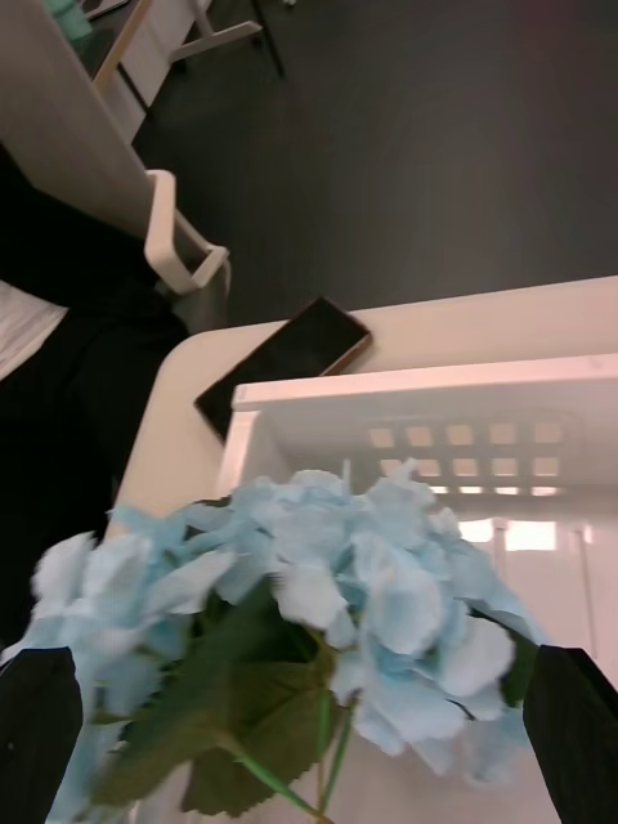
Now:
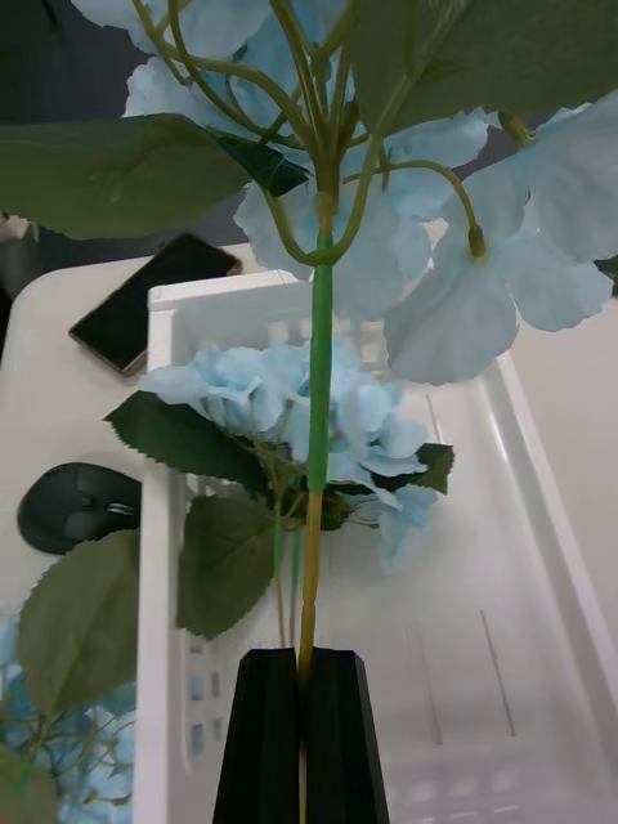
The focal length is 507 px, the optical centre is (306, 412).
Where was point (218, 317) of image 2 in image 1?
[308, 420]
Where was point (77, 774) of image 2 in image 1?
out of view
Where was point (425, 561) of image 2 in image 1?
hidden
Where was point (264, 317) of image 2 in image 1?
[362, 422]
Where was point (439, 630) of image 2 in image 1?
out of view
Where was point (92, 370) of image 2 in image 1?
[208, 443]
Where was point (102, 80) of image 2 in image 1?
[315, 117]
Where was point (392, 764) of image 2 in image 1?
out of view
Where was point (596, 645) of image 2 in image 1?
out of view
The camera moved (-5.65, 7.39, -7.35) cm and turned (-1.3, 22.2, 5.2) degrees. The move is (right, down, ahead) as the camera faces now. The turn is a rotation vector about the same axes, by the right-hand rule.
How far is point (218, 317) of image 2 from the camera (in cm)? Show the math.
Same point in image 1: (308, 420)
Lens distortion: small
Without the rotation = (308, 420) rotated by (1.3, -22.2, -5.2) degrees = (102, 418)
Shift in x = 102 − 218 = -116 px
Pixels from centre = 102 − 306 = -204 px
Depth = (focal length × move right − pixels from centre × move ahead) / shift = (507 × (-5.65) − (-204) × (-7.35)) / (-116) = (-2864.55 − 1499.4) / (-116) = -4363.95 / (-116) = 37.6 cm
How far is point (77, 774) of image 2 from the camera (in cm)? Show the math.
Same point in image 1: out of view, so can't triangulate
Estimated depth ≈ 31.3 cm
